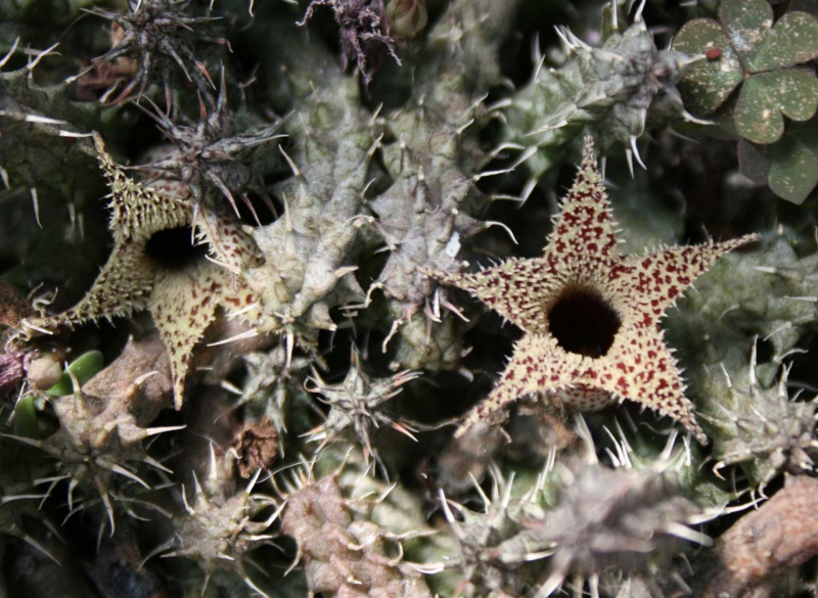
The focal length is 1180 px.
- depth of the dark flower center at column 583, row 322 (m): 0.15
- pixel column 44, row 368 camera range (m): 0.15
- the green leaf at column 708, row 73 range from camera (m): 0.15
